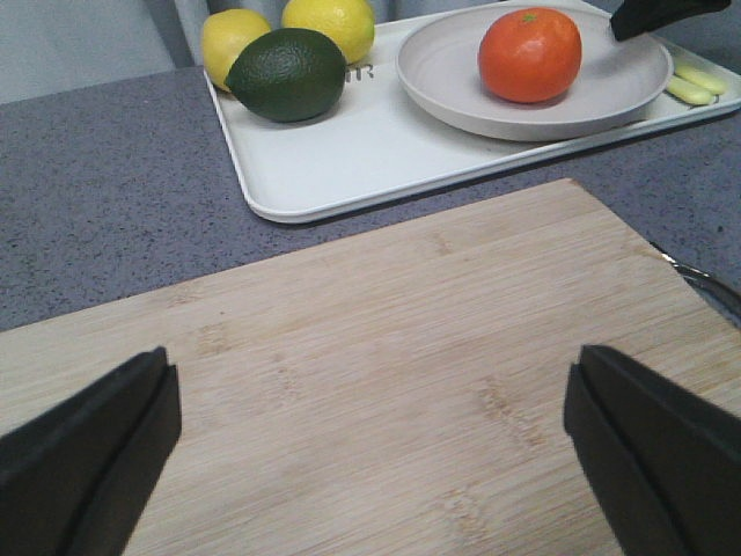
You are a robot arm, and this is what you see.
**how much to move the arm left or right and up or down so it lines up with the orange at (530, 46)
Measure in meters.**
Right by 0.112 m, up by 0.067 m

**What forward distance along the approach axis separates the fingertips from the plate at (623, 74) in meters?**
0.375 m

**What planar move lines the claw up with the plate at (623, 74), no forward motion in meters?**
Right by 0.204 m, up by 0.045 m

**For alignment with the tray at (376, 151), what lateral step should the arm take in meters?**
Right by 0.008 m

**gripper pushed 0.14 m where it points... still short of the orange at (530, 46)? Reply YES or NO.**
YES

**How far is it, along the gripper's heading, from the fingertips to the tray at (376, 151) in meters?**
0.301 m

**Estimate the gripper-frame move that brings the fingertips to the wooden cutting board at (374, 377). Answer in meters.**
Right by 0.003 m, down by 0.060 m, forward by 0.109 m

